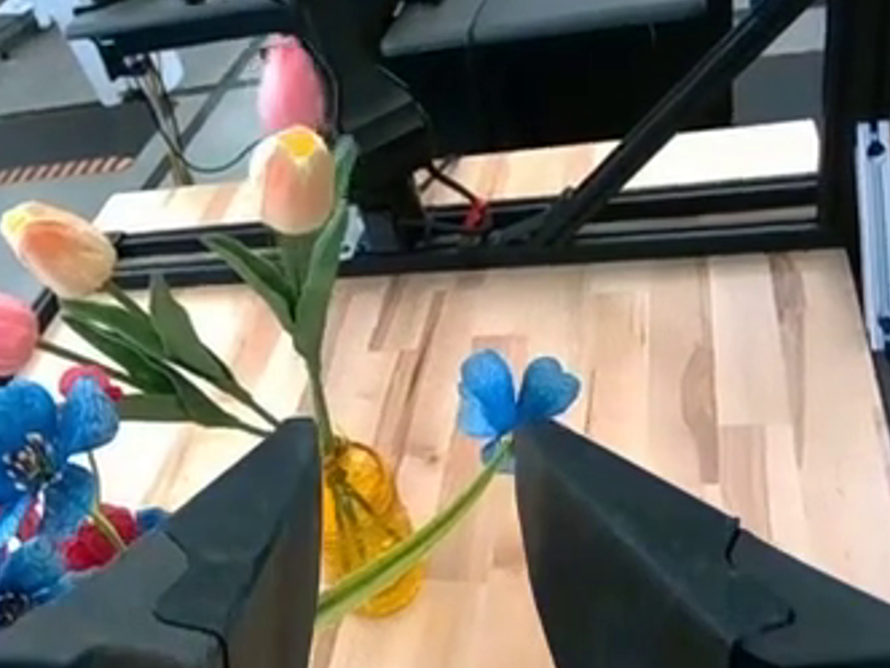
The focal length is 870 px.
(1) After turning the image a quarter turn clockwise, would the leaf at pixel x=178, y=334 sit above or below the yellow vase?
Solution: Above.
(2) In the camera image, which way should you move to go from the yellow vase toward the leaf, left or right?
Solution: Left.
